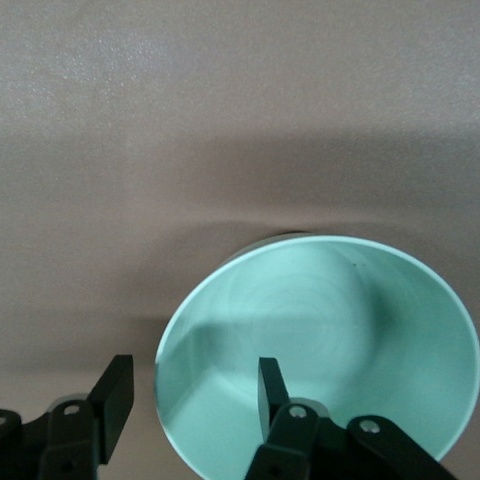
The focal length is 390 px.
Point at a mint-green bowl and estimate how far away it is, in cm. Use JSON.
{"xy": [370, 335], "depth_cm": 18.0}
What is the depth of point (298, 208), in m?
0.166
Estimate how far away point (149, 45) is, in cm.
14.9
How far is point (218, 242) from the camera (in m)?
0.171
